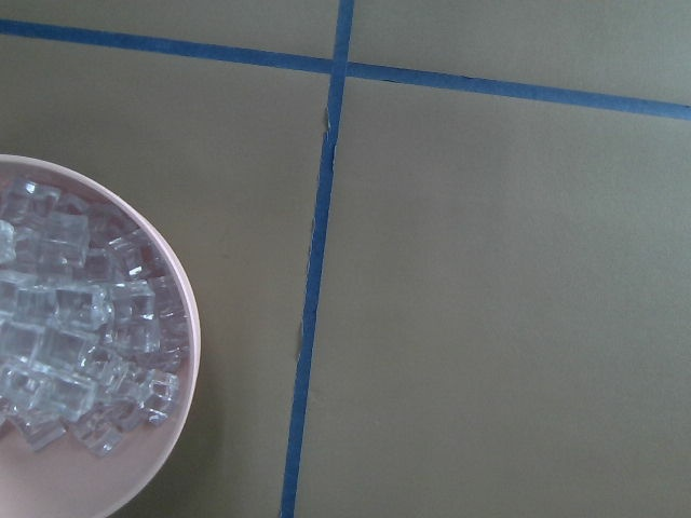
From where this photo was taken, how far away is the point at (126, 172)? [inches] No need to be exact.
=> Roughly 14 inches.
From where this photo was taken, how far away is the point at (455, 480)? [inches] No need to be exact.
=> Roughly 14 inches.
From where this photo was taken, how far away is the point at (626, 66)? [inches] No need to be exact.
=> Roughly 14 inches.
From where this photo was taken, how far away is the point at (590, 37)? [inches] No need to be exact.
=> Roughly 14 inches.
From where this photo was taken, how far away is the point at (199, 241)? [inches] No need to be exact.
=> Roughly 14 inches.
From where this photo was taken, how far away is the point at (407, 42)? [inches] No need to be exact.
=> Roughly 14 inches.
